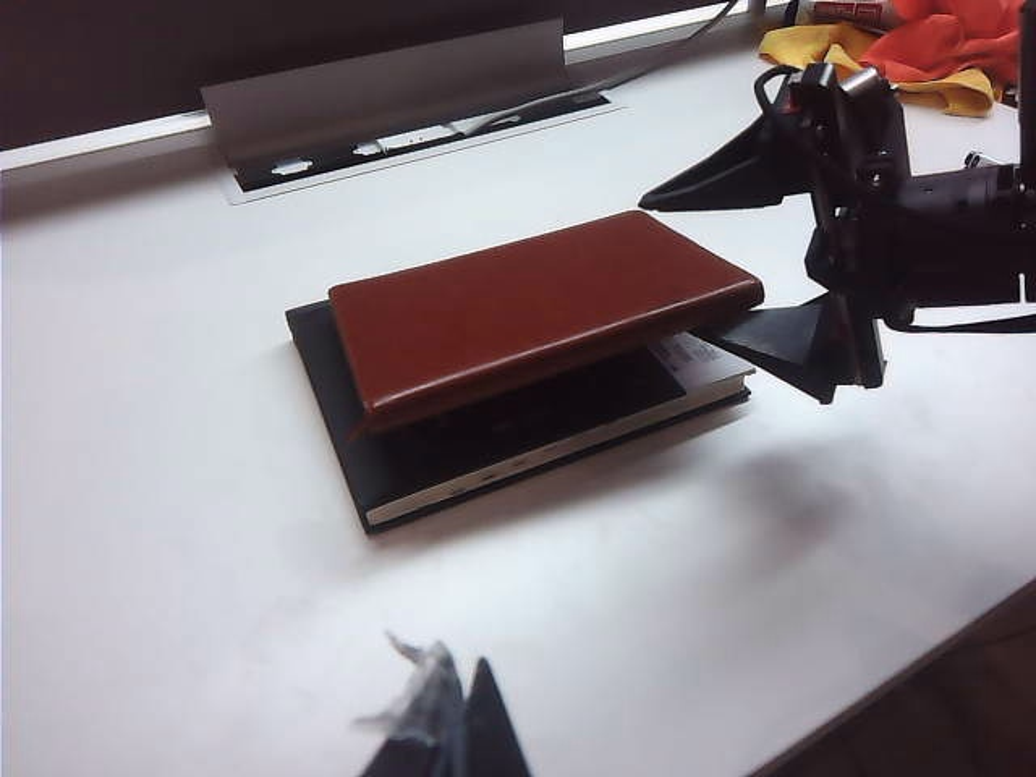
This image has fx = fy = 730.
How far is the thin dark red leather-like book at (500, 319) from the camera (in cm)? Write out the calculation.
True size ~ 23.4 cm
Edge pixels: (349, 360), (722, 260)
Size in the image = sqrt((722 - 349)**2 + (360 - 260)**2) = 386 px
Distance from the camera = focal length * true size / size in the image = 730 * 23.4 / 386 = 44.3 cm
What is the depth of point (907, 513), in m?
0.393
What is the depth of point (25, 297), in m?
0.521
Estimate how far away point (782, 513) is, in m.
0.392
